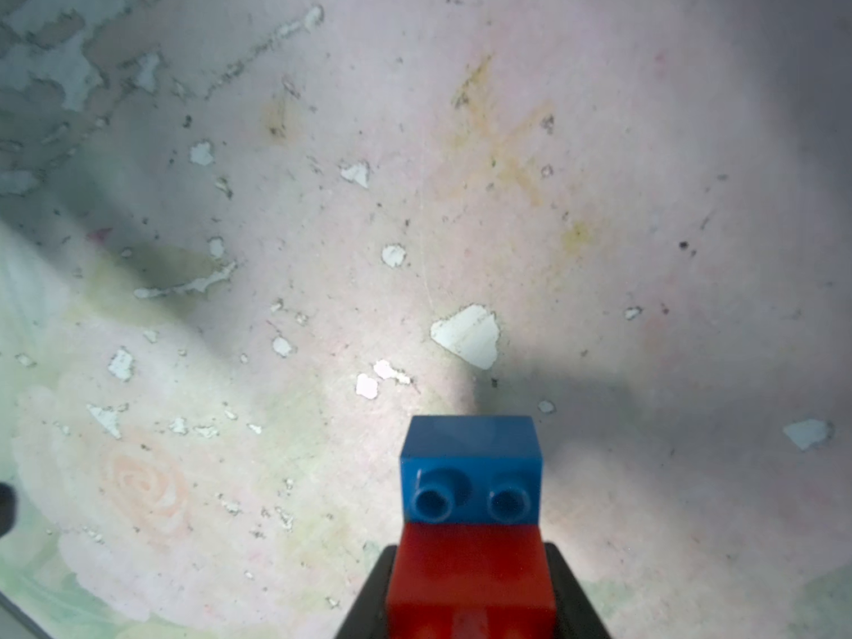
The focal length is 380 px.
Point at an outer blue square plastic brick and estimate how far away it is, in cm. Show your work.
Position in the image: (471, 458)
Edges: (400, 469), (541, 470)
Span in the image = √((541 - 400)² + (470 - 469)²) = 141 px
Real span ≈ 3.1 cm
Depth = focal length × real span / span in the image = 380 × 3.1 / 141 = 8.4 cm
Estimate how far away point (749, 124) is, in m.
0.095
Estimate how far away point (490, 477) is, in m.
0.082
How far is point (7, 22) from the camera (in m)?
0.115
